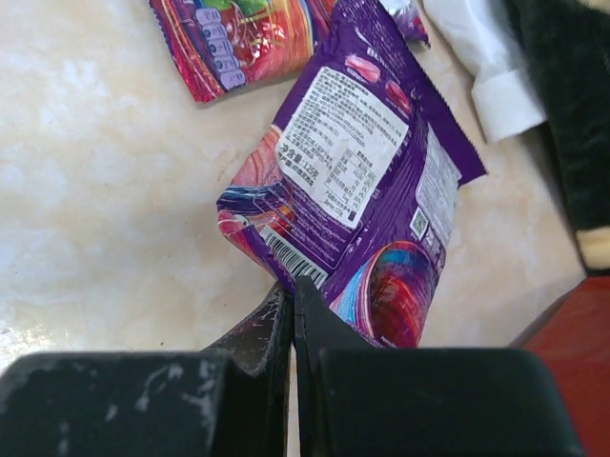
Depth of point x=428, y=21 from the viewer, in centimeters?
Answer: Approximately 25.7 centimeters.
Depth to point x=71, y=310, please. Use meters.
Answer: About 0.156 meters from the camera.
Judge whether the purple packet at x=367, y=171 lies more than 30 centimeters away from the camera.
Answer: no
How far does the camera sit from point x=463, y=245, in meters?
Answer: It's 0.247 meters away.
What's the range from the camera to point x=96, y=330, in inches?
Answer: Point x=96, y=330 sits about 6.3 inches away.
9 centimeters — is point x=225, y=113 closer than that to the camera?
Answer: no
